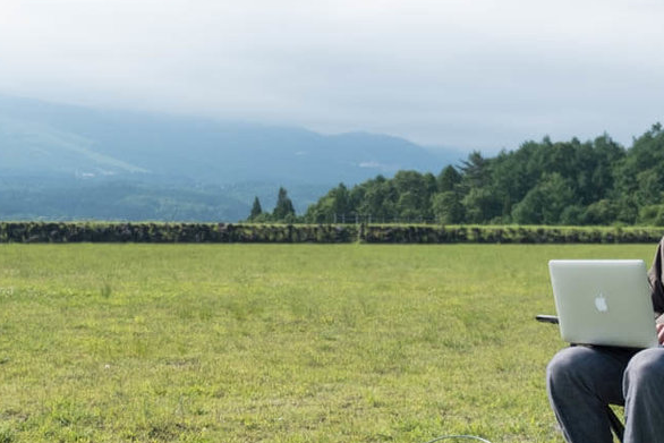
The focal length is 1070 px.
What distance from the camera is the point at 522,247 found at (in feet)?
183

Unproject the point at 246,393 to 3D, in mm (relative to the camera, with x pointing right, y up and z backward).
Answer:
(-719, -1439, -8923)

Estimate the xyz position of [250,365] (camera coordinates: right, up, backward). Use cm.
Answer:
(-80, -142, -1053)

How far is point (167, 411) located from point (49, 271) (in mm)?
18266

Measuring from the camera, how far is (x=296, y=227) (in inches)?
2223

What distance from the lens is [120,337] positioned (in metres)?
12.5

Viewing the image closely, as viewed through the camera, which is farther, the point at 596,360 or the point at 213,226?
the point at 213,226

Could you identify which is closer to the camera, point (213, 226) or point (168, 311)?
point (168, 311)

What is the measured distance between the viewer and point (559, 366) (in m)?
5.07

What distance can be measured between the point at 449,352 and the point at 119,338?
3.78 meters

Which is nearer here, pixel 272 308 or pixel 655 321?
pixel 655 321

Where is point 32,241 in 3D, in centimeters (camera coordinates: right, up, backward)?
(-1365, -96, -4757)

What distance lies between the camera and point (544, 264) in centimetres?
3500

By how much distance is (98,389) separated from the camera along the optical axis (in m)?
8.85

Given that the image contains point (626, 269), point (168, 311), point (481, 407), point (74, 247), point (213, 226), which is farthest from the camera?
point (213, 226)

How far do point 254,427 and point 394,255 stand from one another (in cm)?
3256

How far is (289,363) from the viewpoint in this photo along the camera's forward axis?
10.8 metres

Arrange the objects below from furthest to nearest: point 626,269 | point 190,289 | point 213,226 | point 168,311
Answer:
point 213,226, point 190,289, point 168,311, point 626,269

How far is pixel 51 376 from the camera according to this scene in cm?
948

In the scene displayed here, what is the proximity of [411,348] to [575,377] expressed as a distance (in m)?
7.18

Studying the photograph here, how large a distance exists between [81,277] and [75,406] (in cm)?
1564

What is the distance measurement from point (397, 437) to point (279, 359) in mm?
3820

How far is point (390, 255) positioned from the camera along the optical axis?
40102 mm
